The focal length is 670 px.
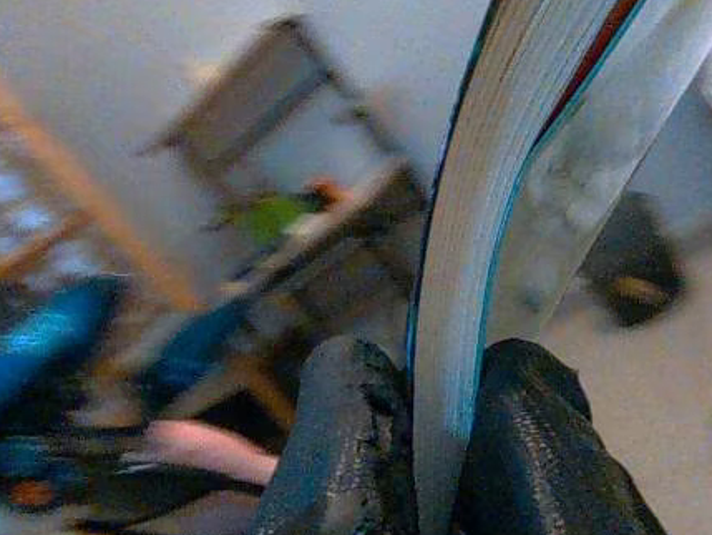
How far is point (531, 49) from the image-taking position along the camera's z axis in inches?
2.38

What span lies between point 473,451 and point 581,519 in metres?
0.014

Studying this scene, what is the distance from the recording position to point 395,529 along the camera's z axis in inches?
2.31

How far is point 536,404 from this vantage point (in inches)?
2.70

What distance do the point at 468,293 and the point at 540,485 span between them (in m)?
0.020

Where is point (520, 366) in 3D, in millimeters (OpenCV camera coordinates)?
(18, 11, 73)

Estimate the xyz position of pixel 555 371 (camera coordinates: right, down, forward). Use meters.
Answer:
(0.022, 0.012, 0.074)

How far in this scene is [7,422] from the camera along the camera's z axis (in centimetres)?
25.3

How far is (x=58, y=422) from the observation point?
259 mm

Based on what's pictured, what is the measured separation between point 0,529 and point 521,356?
245 mm

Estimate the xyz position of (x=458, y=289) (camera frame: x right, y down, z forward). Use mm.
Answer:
(10, 2, 67)

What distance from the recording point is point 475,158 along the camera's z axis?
0.062 metres

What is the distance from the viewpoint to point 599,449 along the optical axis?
65mm

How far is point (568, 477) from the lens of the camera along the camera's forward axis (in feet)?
0.200

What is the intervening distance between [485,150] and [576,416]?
2.9 cm

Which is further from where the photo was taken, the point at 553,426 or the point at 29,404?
the point at 29,404

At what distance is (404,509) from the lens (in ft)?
0.199

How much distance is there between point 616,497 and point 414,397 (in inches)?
0.87

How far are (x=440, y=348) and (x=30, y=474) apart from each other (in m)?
0.228
